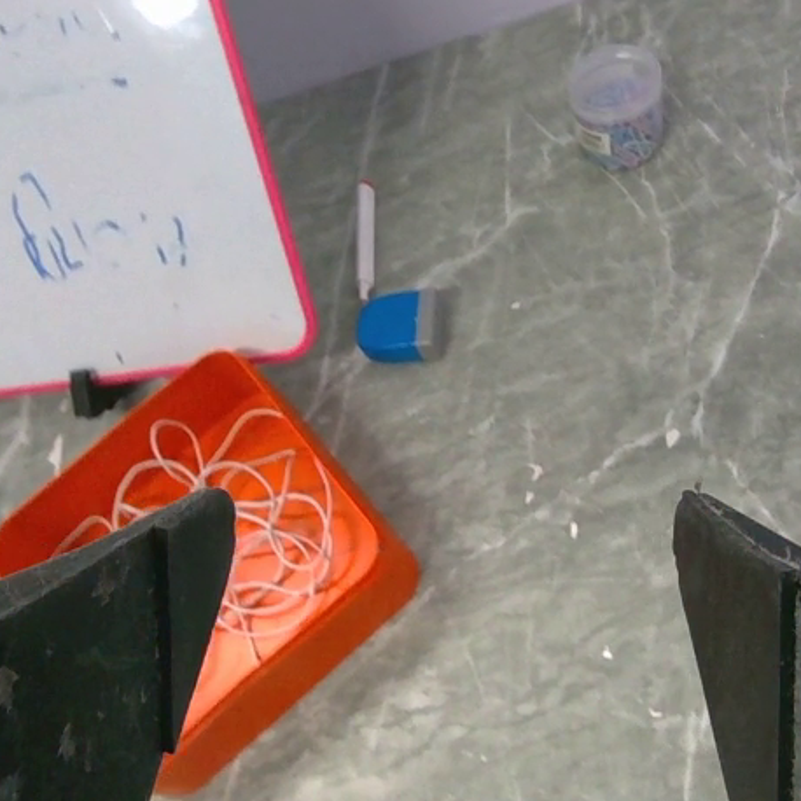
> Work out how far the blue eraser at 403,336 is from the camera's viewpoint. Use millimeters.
470 mm
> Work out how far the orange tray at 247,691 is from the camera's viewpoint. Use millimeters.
367 mm
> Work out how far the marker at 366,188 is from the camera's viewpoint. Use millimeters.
548 mm
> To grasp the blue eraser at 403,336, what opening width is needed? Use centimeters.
5.4 cm
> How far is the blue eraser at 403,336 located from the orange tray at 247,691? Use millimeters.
220 mm
